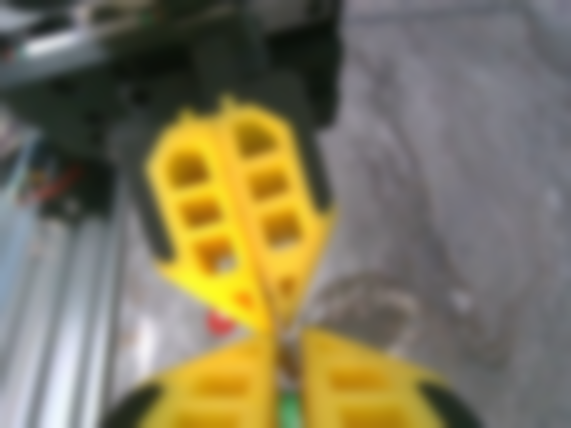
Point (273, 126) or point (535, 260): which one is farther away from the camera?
point (535, 260)
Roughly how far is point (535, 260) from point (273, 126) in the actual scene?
approx. 339 mm
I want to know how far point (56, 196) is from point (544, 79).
approx. 672 mm
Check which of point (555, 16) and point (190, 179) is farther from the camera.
point (555, 16)
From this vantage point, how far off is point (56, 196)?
approx. 365 mm
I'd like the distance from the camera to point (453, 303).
approx. 300 mm
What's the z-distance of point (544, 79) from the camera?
approx. 516 mm
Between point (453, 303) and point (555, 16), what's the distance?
approx. 657 mm
